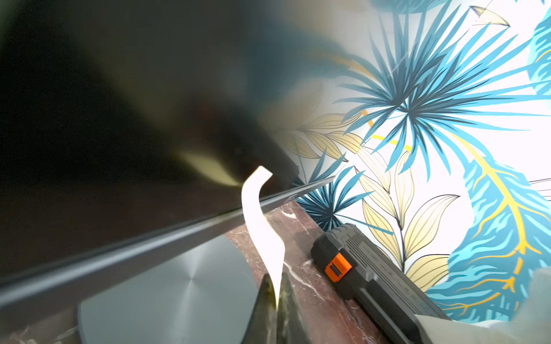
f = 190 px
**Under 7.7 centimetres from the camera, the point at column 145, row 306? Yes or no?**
no

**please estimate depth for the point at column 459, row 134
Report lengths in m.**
About 0.551 metres from the camera.

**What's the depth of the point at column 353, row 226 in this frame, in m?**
Somewhere near 0.641 metres.

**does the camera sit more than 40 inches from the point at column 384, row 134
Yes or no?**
no

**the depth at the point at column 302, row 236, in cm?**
Its depth is about 53.8 centimetres.

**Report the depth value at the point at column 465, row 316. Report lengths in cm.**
I'd estimate 51.5 centimetres.

